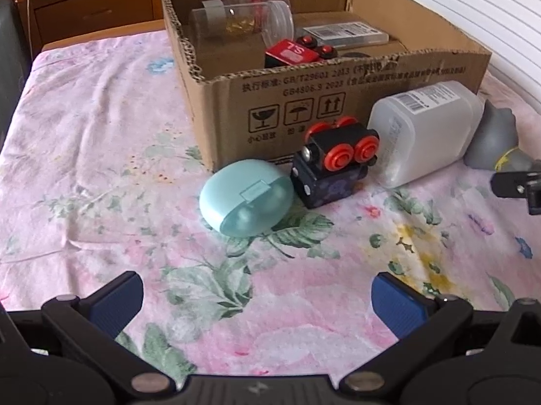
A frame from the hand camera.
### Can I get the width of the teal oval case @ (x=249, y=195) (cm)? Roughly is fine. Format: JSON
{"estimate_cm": 5}

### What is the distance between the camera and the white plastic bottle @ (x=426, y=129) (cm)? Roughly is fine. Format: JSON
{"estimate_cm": 21}

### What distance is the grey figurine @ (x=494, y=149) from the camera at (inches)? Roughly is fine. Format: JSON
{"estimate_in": 9}

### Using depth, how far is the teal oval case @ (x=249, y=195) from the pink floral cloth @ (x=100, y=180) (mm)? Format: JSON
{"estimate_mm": 111}

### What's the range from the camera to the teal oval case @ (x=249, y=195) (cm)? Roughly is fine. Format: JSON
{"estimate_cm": 21}

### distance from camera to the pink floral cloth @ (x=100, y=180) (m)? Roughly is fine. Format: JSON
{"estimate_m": 0.24}

